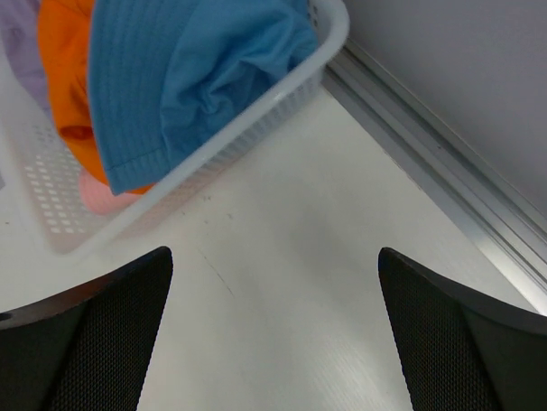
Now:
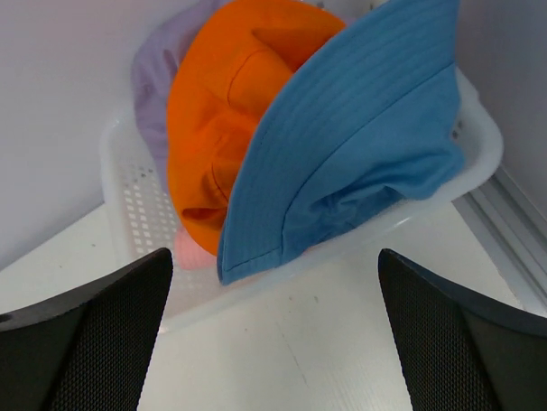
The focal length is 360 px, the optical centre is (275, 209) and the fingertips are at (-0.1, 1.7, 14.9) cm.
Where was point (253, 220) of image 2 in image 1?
[122, 114]
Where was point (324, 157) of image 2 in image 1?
[175, 38]
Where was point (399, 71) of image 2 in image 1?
out of view
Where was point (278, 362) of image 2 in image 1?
[204, 283]
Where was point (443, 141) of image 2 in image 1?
[279, 3]
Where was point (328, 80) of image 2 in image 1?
out of view
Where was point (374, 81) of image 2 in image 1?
out of view
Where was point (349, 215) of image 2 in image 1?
[225, 109]
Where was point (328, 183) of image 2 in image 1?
[190, 68]
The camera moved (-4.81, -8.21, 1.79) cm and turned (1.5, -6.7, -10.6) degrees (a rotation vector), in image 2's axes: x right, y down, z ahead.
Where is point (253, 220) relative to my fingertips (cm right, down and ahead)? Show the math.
In image 1: (122, 114)
Lens distortion: small
Corrected for the turn = (122, 114) rotated by (-1.5, 6.7, 10.6) degrees = (188, 106)
Parallax in y = 106 - 220 = -114 px
Pixels from centre = 106 - 209 = -103 px
Depth = (focal length * move down - pixels from centre * move ahead) / parallax = (360 * (-8.21) - (-103) * 1.79) / (-114) = (-2955.6 - (-184.37)) / (-114) = -2771.23 / (-114) = 24.3 cm
Right of the camera = (x - centre x) * depth / focal length = (253 - 275) * 24.3 / 360 = -1.5 cm
Down from the camera = (y - centre y) * depth / focal length = (220 - 209) * 24.3 / 360 = 0.7 cm
Offset = (right, down, depth) - fingertips = (-1.5, 0.7, 24.3) - (-0.1, 1.7, 14.9) = (-1.4, -1.0, 9.4) cm
Between the fingers? no
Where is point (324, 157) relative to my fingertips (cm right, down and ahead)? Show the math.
In image 1: (175, 38)
Lens distortion: small
Corrected for the turn = (175, 38) rotated by (-1.5, 6.7, 10.6) degrees = (251, 42)
Parallax in y = 42 - 157 = -115 px
Pixels from centre = 42 - 209 = -167 px
Depth = (focal length * move down - pixels from centre * move ahead) / parallax = (360 * (-8.21) - (-167) * 1.79) / (-115) = (-2955.6 - (-298.93)) / (-115) = -2656.67 / (-115) = 23.1 cm
Right of the camera = (x - centre x) * depth / focal length = (324 - 275) * 23.1 / 360 = 3.1 cm
Down from the camera = (y - centre y) * depth / focal length = (157 - 209) * 23.1 / 360 = -3.3 cm
Offset = (right, down, depth) - fingertips = (3.1, -3.3, 23.1) - (-0.1, 1.7, 14.9) = (3.2, -5.0, 8.2) cm
Between the fingers? no
